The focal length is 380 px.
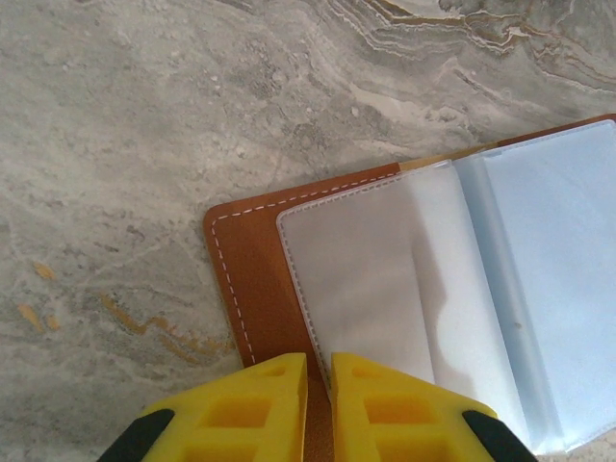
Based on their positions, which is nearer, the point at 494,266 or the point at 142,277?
the point at 142,277

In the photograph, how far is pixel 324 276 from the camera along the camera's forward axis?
0.324 ft

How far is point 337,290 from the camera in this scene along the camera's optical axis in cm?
9.9

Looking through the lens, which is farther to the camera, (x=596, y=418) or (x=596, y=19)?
(x=596, y=19)

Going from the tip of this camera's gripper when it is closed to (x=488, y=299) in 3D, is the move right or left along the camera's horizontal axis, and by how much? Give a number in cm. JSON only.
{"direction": "right", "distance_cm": 5.1}

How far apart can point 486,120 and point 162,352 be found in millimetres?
127

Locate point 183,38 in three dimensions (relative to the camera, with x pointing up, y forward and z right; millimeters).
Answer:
(49, 95, -33)

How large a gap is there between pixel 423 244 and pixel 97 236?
0.082 m

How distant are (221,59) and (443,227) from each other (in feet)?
0.250

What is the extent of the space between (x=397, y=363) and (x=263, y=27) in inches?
3.89

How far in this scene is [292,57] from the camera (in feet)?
0.347

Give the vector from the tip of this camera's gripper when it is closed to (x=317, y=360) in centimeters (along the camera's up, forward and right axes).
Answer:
(0.2, 0.4, 0.0)

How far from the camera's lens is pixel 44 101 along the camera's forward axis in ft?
0.268

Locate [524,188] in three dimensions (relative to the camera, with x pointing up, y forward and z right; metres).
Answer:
(0.014, 0.117, 0.066)

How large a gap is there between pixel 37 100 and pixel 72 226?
0.028 meters

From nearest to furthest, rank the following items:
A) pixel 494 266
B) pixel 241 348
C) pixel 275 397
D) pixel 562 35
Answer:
pixel 275 397
pixel 241 348
pixel 494 266
pixel 562 35

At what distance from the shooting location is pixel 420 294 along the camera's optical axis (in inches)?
4.13

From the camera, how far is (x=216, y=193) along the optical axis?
94 mm

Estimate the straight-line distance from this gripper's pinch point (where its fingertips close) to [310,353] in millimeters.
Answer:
6

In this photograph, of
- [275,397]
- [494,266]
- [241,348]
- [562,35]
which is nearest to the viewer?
[275,397]

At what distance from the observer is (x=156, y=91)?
91 millimetres

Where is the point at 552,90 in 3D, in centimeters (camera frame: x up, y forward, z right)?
(5.6, 15.0, 9.6)

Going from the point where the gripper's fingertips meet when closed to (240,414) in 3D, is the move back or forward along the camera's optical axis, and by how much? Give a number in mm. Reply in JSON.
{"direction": "back", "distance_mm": 22}

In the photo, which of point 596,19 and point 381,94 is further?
point 596,19

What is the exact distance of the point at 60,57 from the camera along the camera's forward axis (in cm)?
8.3

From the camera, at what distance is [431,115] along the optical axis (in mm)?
124

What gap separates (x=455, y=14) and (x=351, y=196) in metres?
0.083
